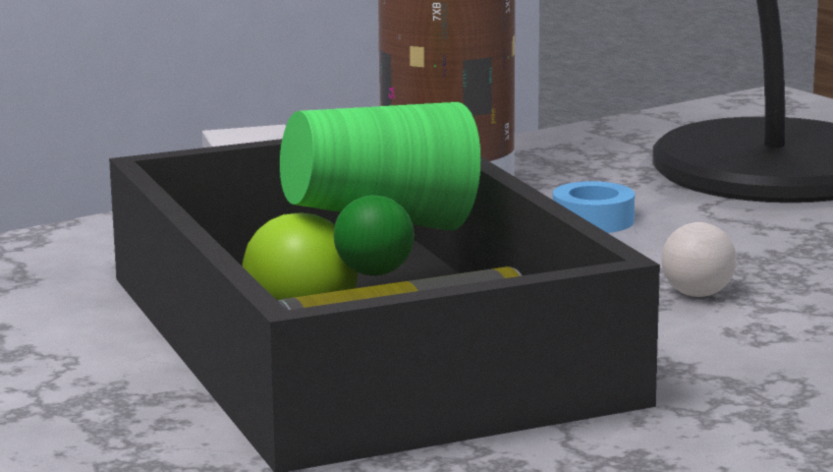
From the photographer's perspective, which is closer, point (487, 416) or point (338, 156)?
point (487, 416)

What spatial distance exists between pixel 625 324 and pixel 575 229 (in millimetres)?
74

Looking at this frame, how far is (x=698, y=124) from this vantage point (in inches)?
57.26

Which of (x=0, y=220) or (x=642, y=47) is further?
(x=642, y=47)

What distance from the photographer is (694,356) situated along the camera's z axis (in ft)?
3.50

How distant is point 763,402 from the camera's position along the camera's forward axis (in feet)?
3.30

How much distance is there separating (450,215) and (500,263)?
0.180 ft

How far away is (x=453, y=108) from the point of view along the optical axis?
109.7cm

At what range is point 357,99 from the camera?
182.3 centimetres

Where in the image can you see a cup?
(385, 159)

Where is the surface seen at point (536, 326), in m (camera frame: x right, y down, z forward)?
(0.058, 0.044, 0.961)

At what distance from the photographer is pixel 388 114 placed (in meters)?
1.08

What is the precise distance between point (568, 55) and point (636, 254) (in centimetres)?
436.8

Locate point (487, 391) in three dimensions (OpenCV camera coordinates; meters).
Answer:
(0.034, 0.075, 0.961)

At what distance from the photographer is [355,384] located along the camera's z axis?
93.2 cm

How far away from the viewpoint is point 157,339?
109.8cm

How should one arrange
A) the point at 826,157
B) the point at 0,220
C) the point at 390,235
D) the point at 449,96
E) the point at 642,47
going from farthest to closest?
the point at 642,47, the point at 0,220, the point at 826,157, the point at 449,96, the point at 390,235

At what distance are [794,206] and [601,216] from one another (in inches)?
5.65
